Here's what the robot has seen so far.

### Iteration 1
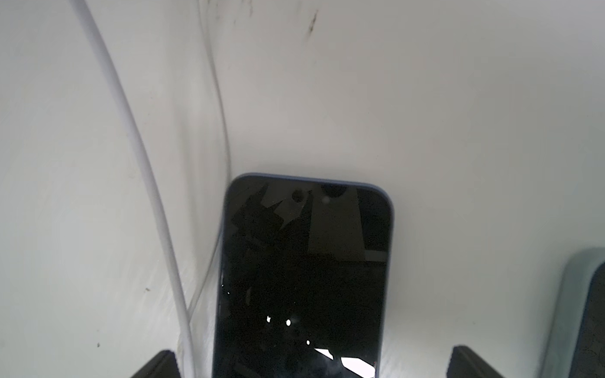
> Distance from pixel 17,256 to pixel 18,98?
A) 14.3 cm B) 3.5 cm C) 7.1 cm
C)

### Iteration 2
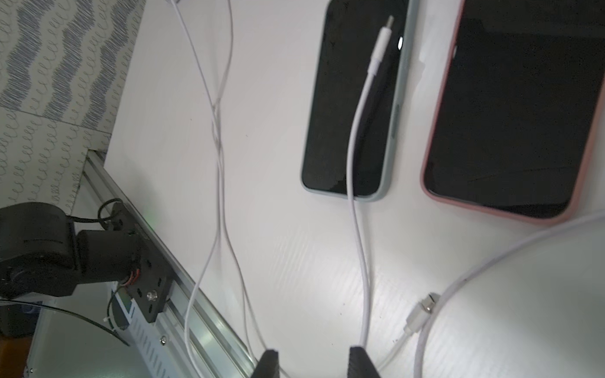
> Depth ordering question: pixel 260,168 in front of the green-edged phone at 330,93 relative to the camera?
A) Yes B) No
B)
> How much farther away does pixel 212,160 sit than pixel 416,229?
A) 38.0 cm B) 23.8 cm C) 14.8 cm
C)
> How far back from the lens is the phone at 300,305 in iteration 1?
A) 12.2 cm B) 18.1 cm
A)
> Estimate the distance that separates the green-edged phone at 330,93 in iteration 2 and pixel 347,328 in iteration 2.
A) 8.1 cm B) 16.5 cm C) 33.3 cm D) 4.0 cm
B)
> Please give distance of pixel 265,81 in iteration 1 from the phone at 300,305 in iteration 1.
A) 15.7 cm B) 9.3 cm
B)
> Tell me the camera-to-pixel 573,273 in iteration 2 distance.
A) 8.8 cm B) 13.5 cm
B)
